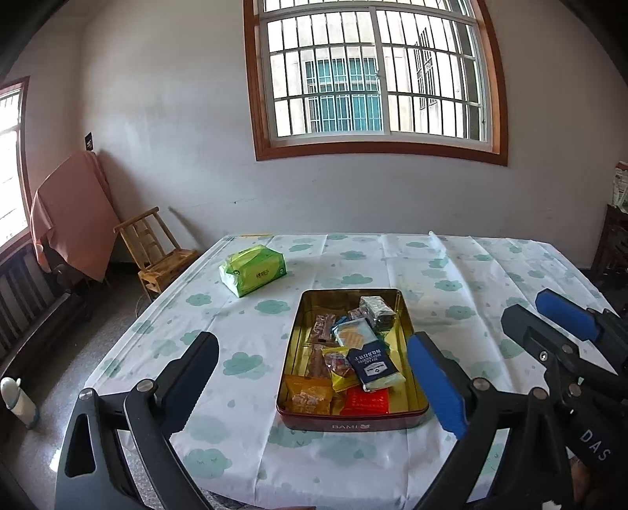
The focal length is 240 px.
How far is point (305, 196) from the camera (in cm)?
138.6
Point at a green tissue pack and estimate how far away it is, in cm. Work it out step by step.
Pixel: (245, 271)
Edge pixels: (222, 282), (281, 253)
Size in the image = √((281 − 222)² + (282 − 253)²) = 66 px
Physical size ≈ 15.3 cm
Distance = focal length × physical size ÷ size in the image = 240 × 15.3 ÷ 66 = 55.6 cm
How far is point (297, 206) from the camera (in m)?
1.419
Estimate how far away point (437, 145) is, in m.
1.097
